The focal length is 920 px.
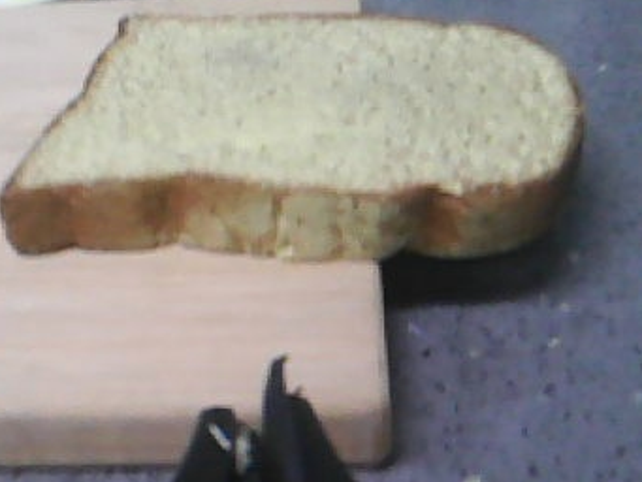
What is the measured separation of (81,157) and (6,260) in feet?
0.11

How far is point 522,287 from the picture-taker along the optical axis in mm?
242

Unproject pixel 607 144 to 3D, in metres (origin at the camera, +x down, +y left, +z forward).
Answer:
(-0.030, -0.089, 0.300)

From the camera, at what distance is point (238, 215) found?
0.23 meters

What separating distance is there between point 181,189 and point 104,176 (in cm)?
2.0

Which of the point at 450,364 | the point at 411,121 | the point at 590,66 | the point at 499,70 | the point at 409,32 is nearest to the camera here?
the point at 450,364

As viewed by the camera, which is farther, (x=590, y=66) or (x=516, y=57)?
(x=590, y=66)

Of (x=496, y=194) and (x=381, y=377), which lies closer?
(x=381, y=377)

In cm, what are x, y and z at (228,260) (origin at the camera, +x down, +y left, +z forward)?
(0.5, 2.3, 22.8)

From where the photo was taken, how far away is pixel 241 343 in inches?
7.92

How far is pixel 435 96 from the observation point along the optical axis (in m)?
0.26

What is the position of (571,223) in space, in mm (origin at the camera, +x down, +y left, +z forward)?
(-5, -69, 265)

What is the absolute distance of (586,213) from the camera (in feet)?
0.88

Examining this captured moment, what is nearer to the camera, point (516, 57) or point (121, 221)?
point (121, 221)

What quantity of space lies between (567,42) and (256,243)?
0.630 ft

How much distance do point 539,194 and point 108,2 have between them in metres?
0.23

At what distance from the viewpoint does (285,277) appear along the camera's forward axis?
221 mm

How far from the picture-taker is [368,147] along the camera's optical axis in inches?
9.27

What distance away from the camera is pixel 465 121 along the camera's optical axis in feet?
0.81

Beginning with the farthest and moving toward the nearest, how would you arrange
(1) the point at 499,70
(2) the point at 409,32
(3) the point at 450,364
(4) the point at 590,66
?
(4) the point at 590,66, (2) the point at 409,32, (1) the point at 499,70, (3) the point at 450,364

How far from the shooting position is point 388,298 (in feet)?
0.79

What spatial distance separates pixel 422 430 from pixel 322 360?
0.03 meters

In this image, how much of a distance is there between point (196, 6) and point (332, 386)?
0.23 metres
